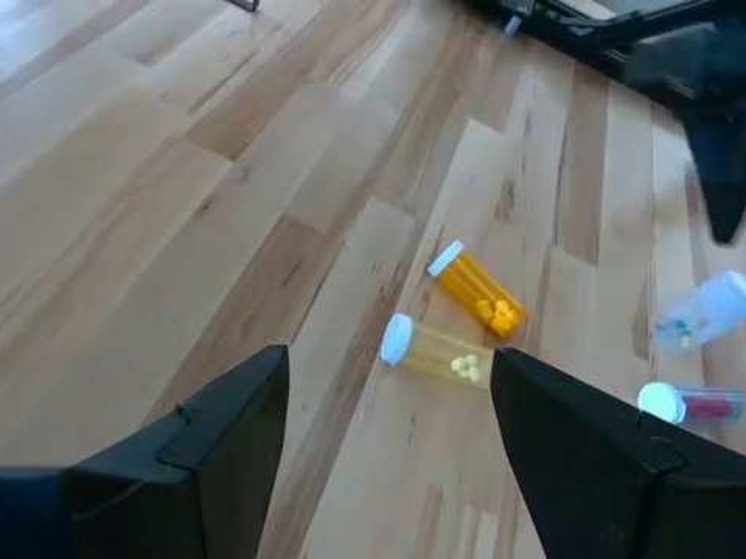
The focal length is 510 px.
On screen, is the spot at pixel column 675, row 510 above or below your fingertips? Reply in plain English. The spot at pixel column 675, row 510 appears below the fingertips in the image.
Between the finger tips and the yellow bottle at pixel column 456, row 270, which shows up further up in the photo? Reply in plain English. The yellow bottle at pixel column 456, row 270 is further up in the photo.
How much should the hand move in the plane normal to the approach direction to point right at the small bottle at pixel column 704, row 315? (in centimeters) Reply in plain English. In the gripper's own frame, pointing the fingers straight at the small bottle at pixel column 704, row 315 calls for a shift of 21.8 centimeters right and 7.6 centimeters down.
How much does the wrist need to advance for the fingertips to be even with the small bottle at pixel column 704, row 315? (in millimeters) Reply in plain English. For the fingertips to be even with the small bottle at pixel column 704, row 315, the arm must advance 203 millimeters.
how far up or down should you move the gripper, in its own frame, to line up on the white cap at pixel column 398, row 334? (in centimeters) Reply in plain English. The TCP, moving up or down in the gripper's frame to center on the white cap at pixel column 398, row 334, needs to go 6.0 centimeters down.
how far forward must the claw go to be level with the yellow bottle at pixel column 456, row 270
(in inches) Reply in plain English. The along-axis distance from the fingertips to the yellow bottle at pixel column 456, row 270 works out to 7.7 inches.
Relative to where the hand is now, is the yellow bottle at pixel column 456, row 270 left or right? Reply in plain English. The yellow bottle at pixel column 456, row 270 lies to the gripper's right.
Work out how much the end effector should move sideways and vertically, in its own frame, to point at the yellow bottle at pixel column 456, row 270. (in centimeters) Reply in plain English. The alignment correction needed for the yellow bottle at pixel column 456, row 270 in the tool frame is 5.1 centimeters right and 4.2 centimeters down.
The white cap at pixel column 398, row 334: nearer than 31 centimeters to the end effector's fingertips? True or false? true
